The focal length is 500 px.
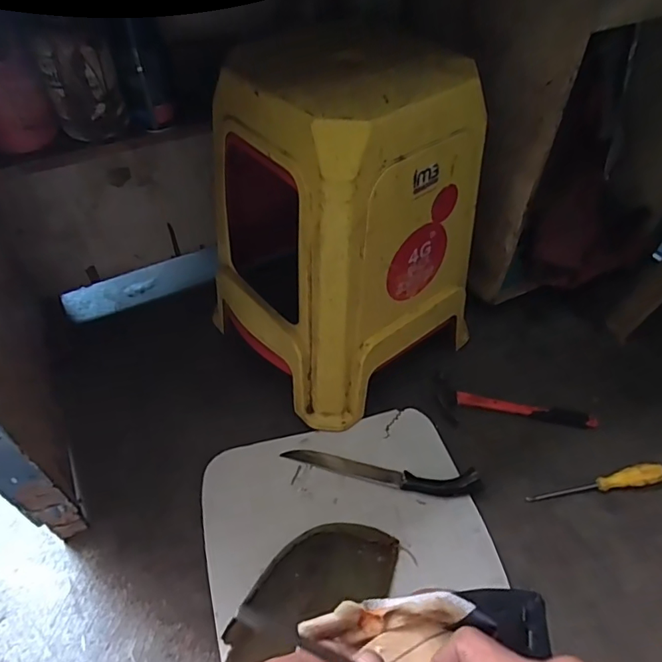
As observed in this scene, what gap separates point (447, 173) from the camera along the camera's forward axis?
24.62 inches

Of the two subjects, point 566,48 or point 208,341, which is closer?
point 566,48

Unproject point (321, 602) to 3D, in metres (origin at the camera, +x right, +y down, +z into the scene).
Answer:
(-0.012, 0.350, 0.641)

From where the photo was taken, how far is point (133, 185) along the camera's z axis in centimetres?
87.6

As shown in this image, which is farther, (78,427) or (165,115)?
(78,427)

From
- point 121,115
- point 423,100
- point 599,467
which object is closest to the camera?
point 423,100

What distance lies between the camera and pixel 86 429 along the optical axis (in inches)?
32.18

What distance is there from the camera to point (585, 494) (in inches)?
29.33

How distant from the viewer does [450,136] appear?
0.583 m

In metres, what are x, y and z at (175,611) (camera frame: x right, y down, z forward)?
(-0.201, 0.363, 0.644)

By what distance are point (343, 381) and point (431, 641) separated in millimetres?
475

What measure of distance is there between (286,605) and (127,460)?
1.164 feet

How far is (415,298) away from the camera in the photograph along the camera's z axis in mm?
728

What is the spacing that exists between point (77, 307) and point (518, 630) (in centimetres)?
93.6

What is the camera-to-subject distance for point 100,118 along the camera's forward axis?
0.687 metres

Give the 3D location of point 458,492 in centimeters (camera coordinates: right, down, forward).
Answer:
(18.6, 23.6, 72.8)

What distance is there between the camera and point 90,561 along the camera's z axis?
67.8 centimetres

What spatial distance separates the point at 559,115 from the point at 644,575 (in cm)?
63.3

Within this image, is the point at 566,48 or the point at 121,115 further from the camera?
the point at 121,115

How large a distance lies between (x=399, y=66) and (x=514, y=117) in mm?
199

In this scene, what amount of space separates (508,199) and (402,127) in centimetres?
31.2

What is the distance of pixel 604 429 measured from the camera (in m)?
0.816

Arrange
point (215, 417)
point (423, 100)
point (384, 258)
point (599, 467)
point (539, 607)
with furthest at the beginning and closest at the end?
1. point (215, 417)
2. point (599, 467)
3. point (384, 258)
4. point (423, 100)
5. point (539, 607)
